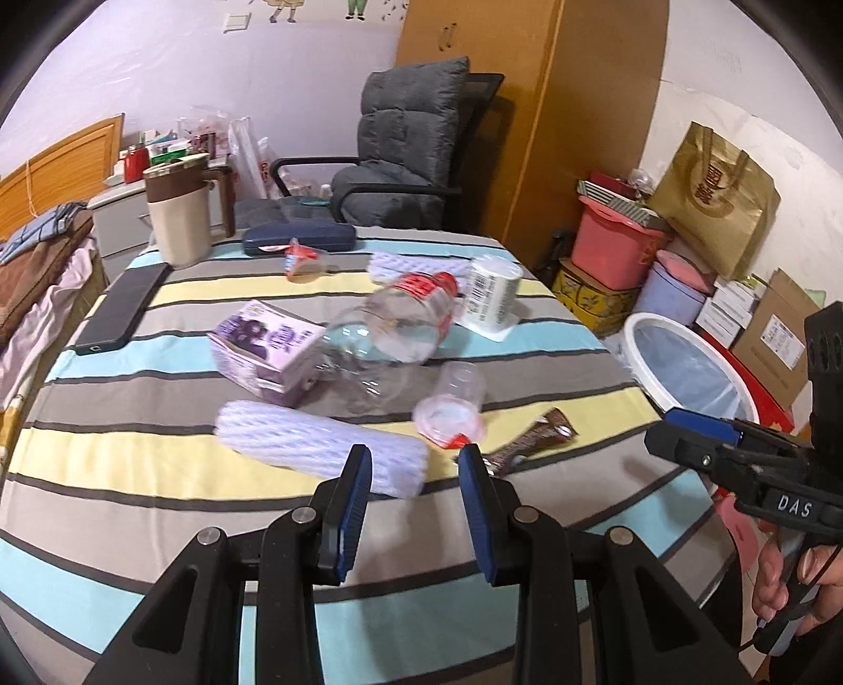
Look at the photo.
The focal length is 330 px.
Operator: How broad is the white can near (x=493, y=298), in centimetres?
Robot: ~4.5 cm
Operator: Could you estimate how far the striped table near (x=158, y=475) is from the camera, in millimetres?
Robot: ~137 mm
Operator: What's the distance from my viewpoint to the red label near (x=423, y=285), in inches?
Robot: ~8.8 in
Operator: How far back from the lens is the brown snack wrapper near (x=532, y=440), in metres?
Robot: ~0.188 m
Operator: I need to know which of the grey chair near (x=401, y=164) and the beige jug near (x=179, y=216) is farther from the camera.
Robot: the grey chair
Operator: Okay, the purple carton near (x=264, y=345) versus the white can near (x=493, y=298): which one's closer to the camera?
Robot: the purple carton
